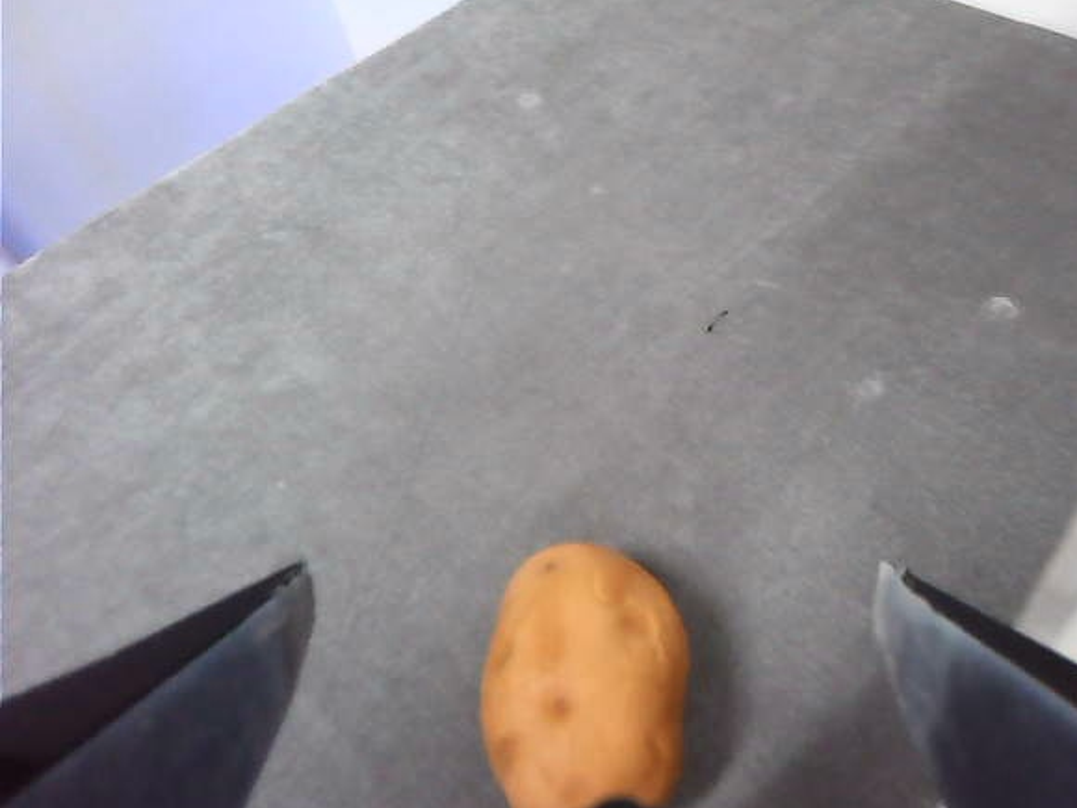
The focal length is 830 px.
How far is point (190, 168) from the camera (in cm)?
48.7
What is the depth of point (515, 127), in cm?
46.6
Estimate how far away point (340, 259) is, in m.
0.423
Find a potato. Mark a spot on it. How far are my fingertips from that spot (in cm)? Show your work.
Where the fingertips would meet: at (608, 584), depth ≈ 13.4 cm
Potato: at (585, 688), depth ≈ 23.5 cm
Ahead = object depth − fingertip depth = 23.5 − 13.4 = 10.1 cm
Right of the fingertips ≈ -0.6 cm
Down from the fingertips ≈ 4.9 cm
Distance = √(ahead² + right² + down²) = √(10.1² + (-0.6)² + 4.9²) = 11.2 cm
